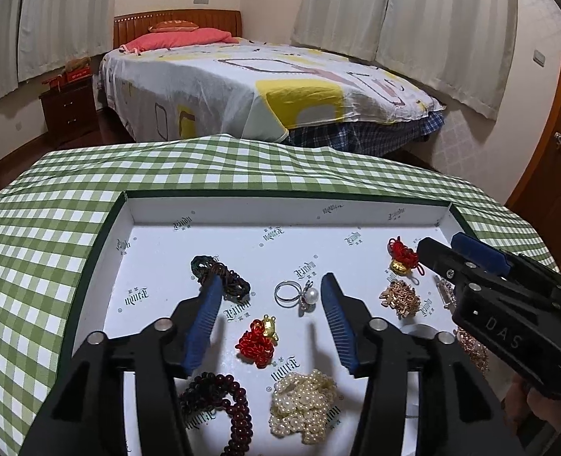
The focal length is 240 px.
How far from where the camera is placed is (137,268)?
6.14 inches

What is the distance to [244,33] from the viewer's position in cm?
196.4

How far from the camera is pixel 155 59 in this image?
1.844 feet

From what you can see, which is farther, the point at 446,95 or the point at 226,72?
the point at 446,95

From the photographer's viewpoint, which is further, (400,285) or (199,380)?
(400,285)

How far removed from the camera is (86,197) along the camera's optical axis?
19.4 centimetres

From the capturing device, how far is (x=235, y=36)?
6.437 ft

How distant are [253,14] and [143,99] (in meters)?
2.132

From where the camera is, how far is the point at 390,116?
650 mm

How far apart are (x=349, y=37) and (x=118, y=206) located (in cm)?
183.5

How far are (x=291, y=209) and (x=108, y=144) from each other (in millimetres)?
1645

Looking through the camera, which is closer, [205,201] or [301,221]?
[205,201]

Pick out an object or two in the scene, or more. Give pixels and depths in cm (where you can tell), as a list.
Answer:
- pearl ring [297, 295]
- white jewelry tray [233, 210]: 19.1 cm

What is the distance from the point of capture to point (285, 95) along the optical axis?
34.8cm

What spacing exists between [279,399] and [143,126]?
38.07 inches

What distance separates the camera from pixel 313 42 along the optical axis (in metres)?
1.466

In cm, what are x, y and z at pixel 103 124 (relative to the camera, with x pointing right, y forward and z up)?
(-147.5, 145.0, 86.1)

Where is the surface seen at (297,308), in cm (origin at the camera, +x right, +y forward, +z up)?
(1.2, 15.7, -5.5)
